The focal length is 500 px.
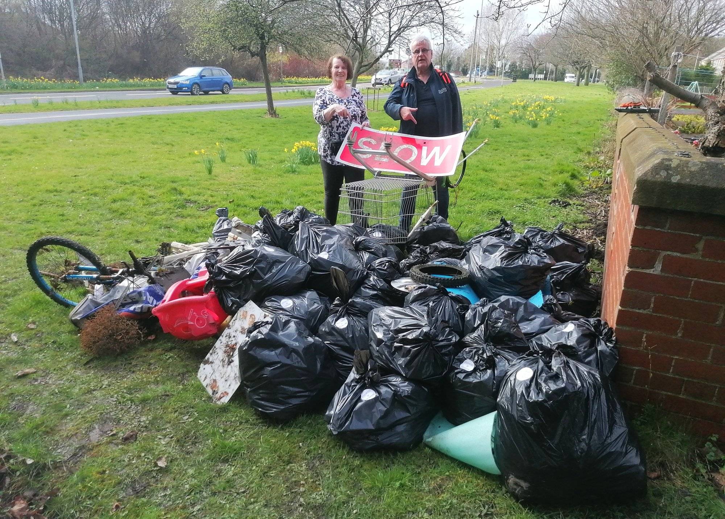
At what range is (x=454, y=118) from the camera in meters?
4.80

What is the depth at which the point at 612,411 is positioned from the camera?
79.4 inches

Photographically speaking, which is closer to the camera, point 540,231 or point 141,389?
point 141,389

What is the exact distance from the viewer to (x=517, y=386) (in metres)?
2.04

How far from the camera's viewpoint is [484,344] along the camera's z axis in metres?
2.56

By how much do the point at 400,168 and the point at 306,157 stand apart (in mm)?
4442

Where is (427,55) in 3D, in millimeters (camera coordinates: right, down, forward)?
(598, -1864, 4559)

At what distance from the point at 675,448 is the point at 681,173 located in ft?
3.95

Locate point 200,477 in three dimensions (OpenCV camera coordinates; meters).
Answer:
(-0.75, 1.01, 2.32)

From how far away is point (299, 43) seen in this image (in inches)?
651

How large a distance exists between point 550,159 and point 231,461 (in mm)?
8657

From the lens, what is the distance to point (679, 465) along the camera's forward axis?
7.13 ft

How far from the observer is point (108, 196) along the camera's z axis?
697 cm

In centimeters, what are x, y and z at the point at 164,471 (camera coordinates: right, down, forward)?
(-94, 101, 237)

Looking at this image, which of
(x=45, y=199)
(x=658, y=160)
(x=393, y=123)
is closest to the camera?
(x=658, y=160)

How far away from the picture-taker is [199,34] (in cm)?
1661

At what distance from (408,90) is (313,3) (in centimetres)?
438

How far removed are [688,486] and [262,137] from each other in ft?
37.8

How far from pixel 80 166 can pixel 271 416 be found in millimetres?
7976

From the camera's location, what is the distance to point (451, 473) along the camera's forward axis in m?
2.29

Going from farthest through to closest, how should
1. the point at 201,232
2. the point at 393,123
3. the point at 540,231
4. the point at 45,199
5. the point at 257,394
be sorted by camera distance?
the point at 393,123
the point at 45,199
the point at 201,232
the point at 540,231
the point at 257,394

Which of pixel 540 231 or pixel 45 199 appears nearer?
pixel 540 231

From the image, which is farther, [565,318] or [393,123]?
[393,123]
